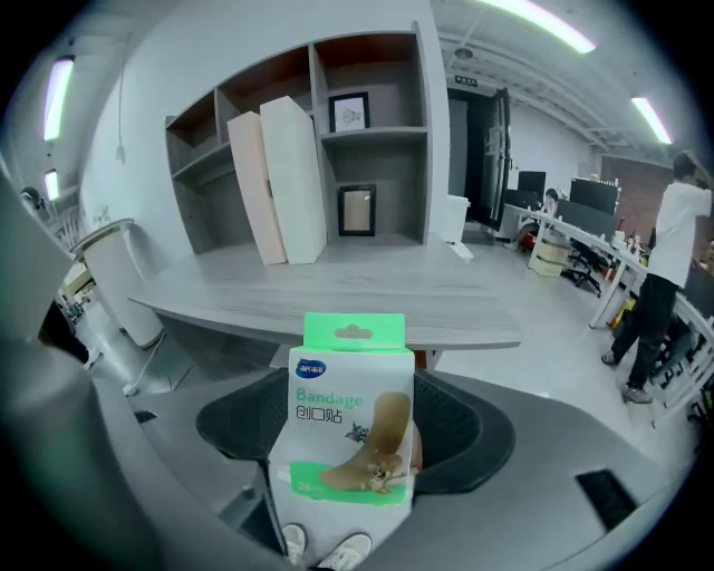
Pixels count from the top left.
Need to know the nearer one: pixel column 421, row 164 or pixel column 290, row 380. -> Pixel column 290, row 380.
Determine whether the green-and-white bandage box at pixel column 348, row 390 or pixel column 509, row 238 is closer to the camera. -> The green-and-white bandage box at pixel column 348, row 390.
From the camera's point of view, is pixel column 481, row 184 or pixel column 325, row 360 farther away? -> Pixel column 481, row 184.
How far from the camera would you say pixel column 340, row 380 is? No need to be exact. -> 8 centimeters.
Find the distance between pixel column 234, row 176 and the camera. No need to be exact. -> 48 centimeters.
